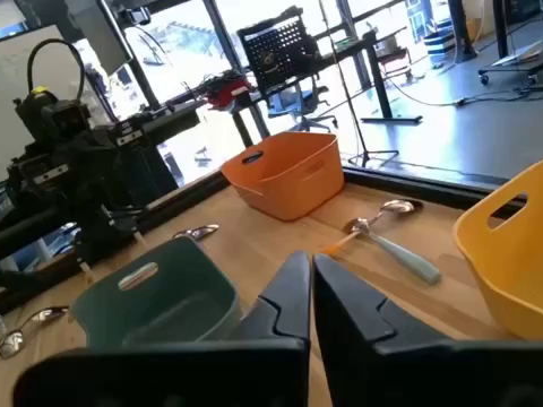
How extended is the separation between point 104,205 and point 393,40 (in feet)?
14.320

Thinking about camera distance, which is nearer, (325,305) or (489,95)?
(325,305)

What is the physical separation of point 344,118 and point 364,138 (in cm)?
63.5

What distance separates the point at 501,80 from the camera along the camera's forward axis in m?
3.073

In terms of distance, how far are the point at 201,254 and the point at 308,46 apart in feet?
7.780

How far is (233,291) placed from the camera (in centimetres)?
30.3

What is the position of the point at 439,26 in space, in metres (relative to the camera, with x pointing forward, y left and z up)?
(4.327, -2.025, 2.133)

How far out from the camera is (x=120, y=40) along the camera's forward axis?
104.8cm

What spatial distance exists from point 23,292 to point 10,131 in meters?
2.204

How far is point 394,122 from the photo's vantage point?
3262mm

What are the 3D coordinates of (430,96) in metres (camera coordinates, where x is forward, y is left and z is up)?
(3.439, -1.517, 1.019)

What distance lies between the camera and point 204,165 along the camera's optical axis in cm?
359.0

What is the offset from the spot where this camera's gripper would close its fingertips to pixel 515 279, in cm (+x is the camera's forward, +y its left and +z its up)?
(16.8, -17.5, -4.1)

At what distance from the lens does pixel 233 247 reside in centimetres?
53.5

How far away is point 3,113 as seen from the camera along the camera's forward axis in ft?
7.704

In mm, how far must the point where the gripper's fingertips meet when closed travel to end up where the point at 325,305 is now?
27

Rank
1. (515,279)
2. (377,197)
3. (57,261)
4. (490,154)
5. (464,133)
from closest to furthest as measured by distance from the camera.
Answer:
1. (515,279)
2. (377,197)
3. (57,261)
4. (490,154)
5. (464,133)

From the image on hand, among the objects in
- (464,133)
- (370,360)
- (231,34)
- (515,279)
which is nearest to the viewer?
(370,360)

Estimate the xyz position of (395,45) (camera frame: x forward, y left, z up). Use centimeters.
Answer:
(424.1, -145.5, 185.1)

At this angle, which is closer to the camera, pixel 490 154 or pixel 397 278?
pixel 397 278

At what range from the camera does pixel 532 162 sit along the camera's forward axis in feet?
6.274

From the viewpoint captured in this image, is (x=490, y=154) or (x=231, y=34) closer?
(x=490, y=154)

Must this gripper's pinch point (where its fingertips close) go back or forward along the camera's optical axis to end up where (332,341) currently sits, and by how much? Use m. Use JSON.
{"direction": "back", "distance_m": 0.030}

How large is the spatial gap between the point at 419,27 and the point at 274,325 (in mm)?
5175

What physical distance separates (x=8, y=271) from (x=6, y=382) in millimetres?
259

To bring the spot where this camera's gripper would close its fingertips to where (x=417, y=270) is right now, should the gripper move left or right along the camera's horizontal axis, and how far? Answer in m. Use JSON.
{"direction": "right", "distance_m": 0.123}

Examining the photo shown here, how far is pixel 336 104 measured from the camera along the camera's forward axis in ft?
12.437
